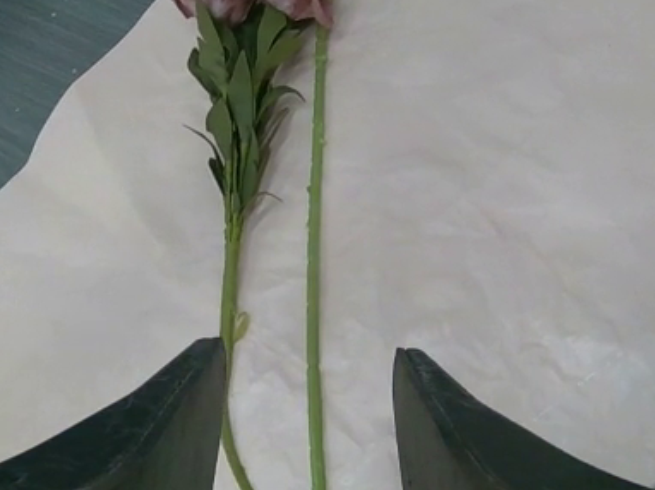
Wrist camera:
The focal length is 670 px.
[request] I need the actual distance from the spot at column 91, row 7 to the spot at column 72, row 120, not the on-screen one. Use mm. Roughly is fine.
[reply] approx 88 millimeters
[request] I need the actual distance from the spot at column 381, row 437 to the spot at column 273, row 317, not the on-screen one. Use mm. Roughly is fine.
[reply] approx 79 millimeters
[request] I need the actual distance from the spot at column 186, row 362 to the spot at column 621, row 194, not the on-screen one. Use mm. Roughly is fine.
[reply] approx 241 millimeters
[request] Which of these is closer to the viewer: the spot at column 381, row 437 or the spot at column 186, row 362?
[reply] The spot at column 186, row 362 is nearer the lens.
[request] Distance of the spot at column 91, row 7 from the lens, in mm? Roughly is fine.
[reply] Somewhere near 448 millimeters.
